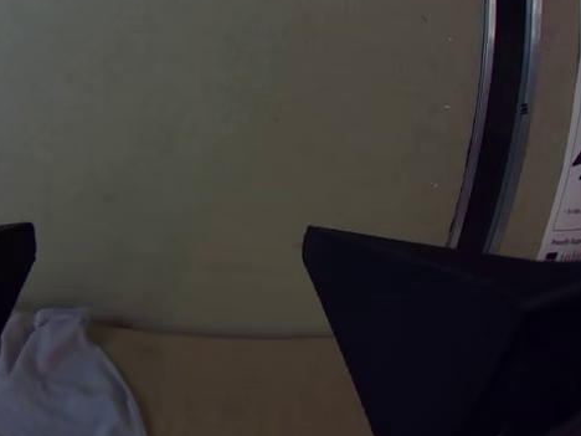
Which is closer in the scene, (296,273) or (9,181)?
(9,181)

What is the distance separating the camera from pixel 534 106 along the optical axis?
55.4cm

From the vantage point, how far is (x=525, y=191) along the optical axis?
2.006ft

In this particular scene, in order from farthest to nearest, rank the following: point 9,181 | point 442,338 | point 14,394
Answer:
point 9,181
point 14,394
point 442,338

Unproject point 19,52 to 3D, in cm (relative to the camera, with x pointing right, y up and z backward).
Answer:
(-32.0, 19.2, -40.6)

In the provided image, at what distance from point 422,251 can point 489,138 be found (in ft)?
1.883

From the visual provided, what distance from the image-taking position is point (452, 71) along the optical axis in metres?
0.529

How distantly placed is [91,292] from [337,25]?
47.5 cm

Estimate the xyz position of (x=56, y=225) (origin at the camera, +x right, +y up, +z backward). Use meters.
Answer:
(-0.298, -0.019, -0.495)

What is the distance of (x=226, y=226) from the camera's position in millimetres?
540

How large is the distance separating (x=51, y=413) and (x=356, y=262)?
43.3 centimetres

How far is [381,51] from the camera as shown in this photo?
49.8 centimetres

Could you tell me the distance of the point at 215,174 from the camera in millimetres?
512

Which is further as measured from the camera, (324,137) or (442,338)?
(324,137)

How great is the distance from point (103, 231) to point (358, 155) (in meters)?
0.339

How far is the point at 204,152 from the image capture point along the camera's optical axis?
1.636 feet

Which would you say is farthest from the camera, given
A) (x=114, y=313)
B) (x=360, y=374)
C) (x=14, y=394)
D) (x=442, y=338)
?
(x=114, y=313)

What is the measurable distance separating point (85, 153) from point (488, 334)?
50.4 centimetres

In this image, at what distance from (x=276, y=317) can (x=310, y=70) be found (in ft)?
1.113

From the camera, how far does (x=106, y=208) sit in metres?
0.499

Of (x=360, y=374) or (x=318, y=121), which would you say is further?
(x=318, y=121)

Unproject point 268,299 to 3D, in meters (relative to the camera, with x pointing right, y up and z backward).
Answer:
(-0.026, -0.114, -0.592)

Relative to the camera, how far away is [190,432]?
412mm
